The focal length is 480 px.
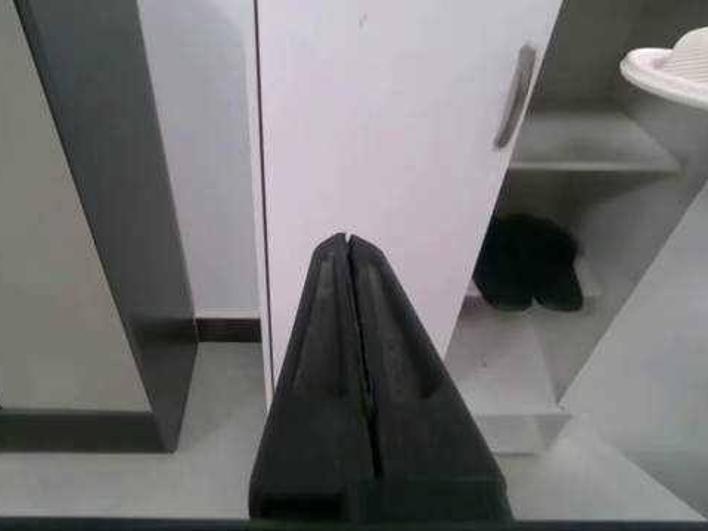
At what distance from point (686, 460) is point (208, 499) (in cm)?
79.2

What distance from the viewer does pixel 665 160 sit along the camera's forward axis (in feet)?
2.18

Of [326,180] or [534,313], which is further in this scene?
[534,313]

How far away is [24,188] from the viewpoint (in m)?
0.52

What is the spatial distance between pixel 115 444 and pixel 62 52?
2.443 ft

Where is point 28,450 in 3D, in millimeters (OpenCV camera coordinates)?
(-653, 372, 912)

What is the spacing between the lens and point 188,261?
3.306 feet

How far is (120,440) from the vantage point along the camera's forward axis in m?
0.90

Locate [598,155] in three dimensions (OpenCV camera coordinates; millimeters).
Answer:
(312, -142, 666)

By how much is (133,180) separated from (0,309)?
0.26 m

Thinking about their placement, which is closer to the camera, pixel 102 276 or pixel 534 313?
pixel 102 276

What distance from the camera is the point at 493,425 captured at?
1.02 meters

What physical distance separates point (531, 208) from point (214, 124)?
23.58 inches

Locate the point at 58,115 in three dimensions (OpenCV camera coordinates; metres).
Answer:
(-0.301, -0.152, 0.469)

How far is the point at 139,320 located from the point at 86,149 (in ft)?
0.96

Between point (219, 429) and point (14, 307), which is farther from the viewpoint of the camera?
point (219, 429)

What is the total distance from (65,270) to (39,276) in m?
0.04

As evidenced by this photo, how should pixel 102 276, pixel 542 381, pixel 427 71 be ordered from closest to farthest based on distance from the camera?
1. pixel 427 71
2. pixel 102 276
3. pixel 542 381

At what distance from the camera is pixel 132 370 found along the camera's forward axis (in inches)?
29.36

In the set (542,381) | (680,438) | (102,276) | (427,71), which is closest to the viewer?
(427,71)

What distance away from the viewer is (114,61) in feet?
1.96

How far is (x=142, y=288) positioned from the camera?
0.73 m

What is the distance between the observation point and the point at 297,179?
540 mm
